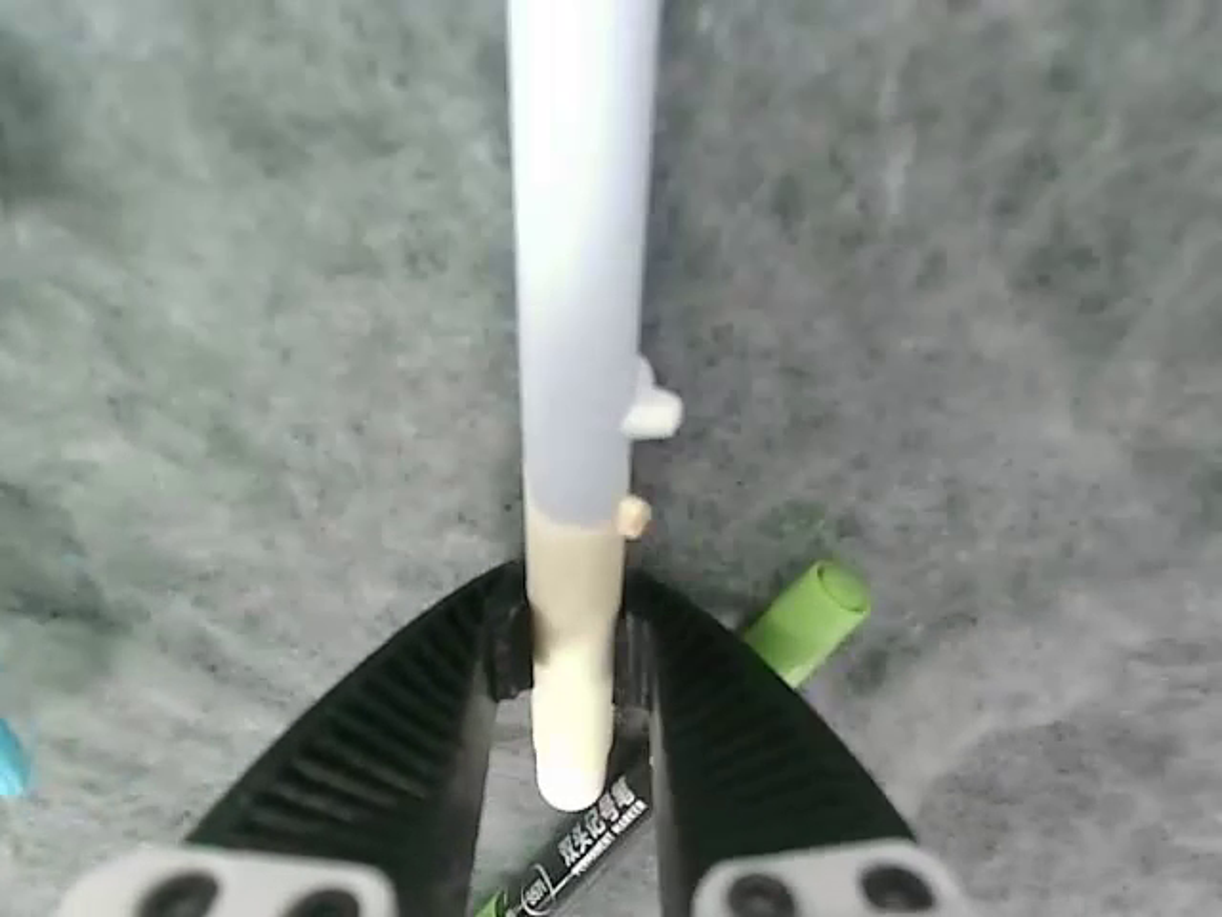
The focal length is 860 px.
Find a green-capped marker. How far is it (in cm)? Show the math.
Position in the image: (802, 619)
Edges: (782, 590), (839, 647)
Apparent span = √((839 − 782)² + (647 − 590)²) = 81 px
Physical span ≈ 1.0 cm
Distance from the camera = focal length × physical span ÷ apparent span = 860 × 1.0 ÷ 81 = 10.6 cm
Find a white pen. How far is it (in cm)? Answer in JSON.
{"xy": [577, 287], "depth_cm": 7.7}
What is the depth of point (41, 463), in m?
0.106
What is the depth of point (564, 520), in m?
0.097
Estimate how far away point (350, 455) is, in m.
0.102
